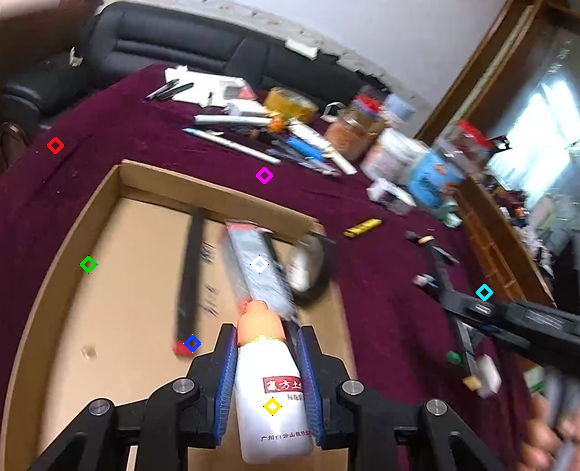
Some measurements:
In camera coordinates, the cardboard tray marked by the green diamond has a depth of 17.2cm.
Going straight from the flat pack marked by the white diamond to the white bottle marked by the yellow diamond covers 14.2cm.
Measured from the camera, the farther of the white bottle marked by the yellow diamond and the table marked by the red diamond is the table.
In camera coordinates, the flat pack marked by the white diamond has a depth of 21.8cm.
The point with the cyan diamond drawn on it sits 47.4cm from the camera.
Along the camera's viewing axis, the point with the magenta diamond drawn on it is 37.3cm out.
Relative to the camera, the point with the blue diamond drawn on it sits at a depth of 16.3cm.
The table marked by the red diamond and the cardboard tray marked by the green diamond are 17.9cm apart.
